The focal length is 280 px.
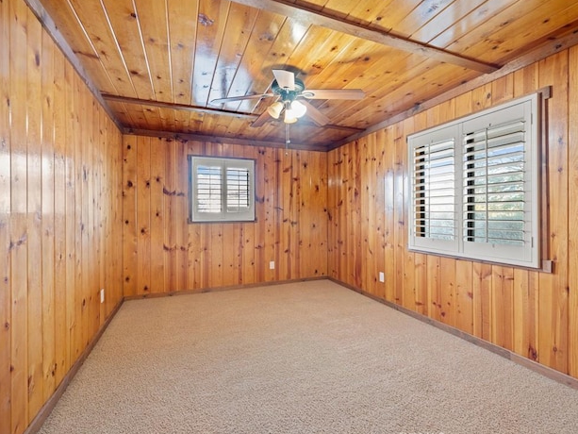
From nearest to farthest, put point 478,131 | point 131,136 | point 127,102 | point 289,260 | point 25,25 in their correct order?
point 25,25 → point 478,131 → point 127,102 → point 131,136 → point 289,260

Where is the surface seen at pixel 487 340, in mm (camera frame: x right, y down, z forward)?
(1735, 1078, 2452)

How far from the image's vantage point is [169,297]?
4042mm

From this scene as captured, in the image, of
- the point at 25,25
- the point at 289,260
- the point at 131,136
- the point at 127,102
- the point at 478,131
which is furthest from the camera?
the point at 289,260

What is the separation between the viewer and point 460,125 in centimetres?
267

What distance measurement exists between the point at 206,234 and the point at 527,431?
3.90m

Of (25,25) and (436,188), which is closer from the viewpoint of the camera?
(25,25)

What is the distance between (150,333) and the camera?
9.30 ft

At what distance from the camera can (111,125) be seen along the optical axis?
3352 mm

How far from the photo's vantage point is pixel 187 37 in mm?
1936

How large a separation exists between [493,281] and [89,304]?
3478 mm

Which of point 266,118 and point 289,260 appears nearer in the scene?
point 266,118

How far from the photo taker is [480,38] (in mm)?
1926

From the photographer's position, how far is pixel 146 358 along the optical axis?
2.33m

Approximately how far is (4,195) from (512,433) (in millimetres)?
2781

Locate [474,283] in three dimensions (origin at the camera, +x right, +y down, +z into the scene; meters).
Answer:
(1.71, 0.61, 2.58)

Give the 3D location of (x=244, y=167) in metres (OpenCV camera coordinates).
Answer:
(-0.70, -0.78, 4.50)

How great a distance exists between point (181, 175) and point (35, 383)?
3065mm

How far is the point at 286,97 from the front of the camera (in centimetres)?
242

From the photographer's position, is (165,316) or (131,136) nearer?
(165,316)

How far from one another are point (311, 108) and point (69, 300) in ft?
7.92

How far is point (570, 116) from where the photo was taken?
1.92 m

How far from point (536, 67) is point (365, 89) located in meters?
1.28
